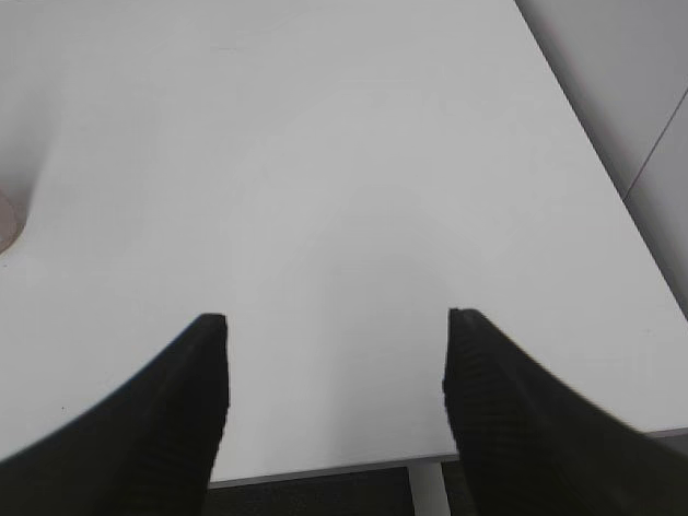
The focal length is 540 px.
The point at (659, 213) sits 43.6 cm from the camera.
The point at (628, 227) lies at a distance from the point at (667, 312) of about 7.4 cm.
A string stretched from the point at (541, 308) to the point at (246, 364) would measure 20.8 cm.
The distance of the point at (54, 296) from the point at (659, 213) is about 46.8 cm.
The picture puts the point at (246, 364) at a depth of 36.0 cm.
The depth at the point at (541, 308) is 38.2 cm.
The range from the camera to the point at (628, 227) is 42.0 cm.
